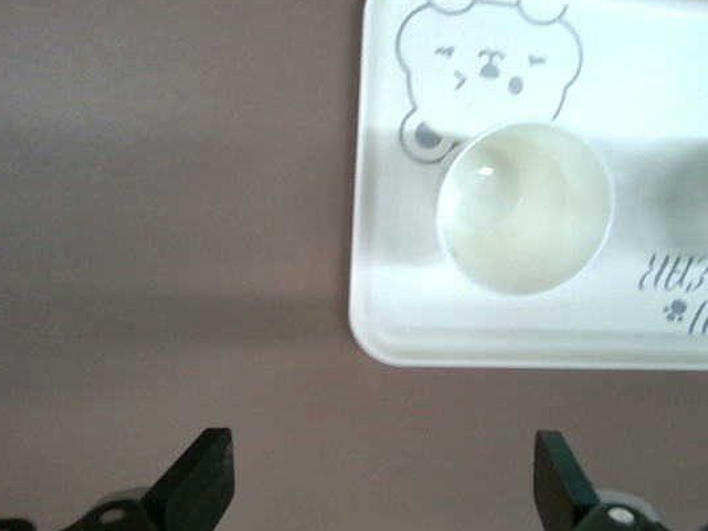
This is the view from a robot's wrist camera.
For a straight-on approach to the tray at pixel (x=680, y=78), what lateral and vertical repositioning does the gripper need first in cm? -> Right by 16.2 cm / up by 15.7 cm
How far left or right should I steer the arm to line up with the cup at pixel (x=524, y=195) in cm? -> Right by 7.2 cm
how far till the fingertips are even with the cup at pixel (x=524, y=195)
Report lengths in cm. -> 13.4 cm
